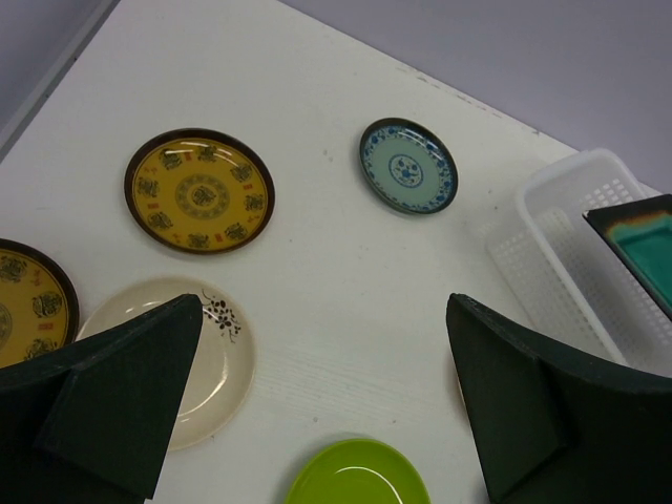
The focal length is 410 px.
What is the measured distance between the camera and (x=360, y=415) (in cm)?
41.2

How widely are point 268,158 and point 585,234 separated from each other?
1.597 feet

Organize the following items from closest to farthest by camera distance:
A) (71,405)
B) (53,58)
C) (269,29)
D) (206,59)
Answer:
(71,405)
(53,58)
(206,59)
(269,29)

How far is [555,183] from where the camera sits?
561 millimetres

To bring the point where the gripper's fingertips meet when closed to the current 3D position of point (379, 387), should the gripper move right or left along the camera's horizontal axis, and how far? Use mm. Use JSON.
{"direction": "right", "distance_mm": 49}

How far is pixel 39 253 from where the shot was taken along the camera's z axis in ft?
1.16

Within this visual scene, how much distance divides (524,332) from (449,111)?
0.60 meters

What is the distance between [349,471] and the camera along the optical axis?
38.3 centimetres

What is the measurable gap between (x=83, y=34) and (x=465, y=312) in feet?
1.78

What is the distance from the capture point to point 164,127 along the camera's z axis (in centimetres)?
45.3

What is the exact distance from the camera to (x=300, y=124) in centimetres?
52.4

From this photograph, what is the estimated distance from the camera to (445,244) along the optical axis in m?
0.54

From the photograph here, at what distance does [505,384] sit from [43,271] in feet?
1.28

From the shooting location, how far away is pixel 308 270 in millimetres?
452

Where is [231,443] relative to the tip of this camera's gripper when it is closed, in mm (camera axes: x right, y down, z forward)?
(-89, 148, 212)

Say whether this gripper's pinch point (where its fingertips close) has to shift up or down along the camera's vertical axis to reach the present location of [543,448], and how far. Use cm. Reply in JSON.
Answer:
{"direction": "down", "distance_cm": 2.2}

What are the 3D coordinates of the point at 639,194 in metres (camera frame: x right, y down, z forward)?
(0.425, -0.089, 0.571)

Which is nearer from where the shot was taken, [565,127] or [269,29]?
[269,29]

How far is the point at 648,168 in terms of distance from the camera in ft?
2.43

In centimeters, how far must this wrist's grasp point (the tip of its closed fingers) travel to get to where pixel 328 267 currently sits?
31.3

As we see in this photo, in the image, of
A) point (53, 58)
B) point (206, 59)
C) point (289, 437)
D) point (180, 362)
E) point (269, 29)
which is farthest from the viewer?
point (269, 29)

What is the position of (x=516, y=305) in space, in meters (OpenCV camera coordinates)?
(0.235, 0.063, 0.541)

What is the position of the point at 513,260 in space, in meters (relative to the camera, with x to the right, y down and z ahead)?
(0.218, 0.004, 0.509)

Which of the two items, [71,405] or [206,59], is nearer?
[71,405]

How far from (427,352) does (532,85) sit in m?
0.46

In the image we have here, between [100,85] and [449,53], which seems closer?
[100,85]

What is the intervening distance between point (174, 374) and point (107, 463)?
0.04 metres
